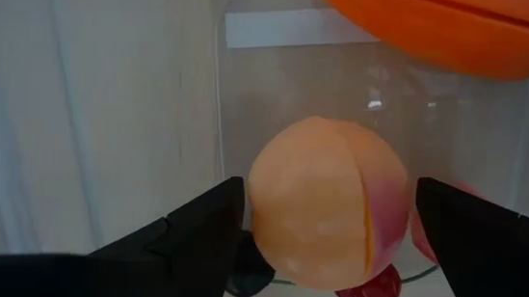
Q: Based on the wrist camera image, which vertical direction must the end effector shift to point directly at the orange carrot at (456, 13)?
Up.
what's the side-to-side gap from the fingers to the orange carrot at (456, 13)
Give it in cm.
Right: 2.8 centimeters.
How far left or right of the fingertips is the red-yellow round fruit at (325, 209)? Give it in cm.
Left: 0.4 centimeters.
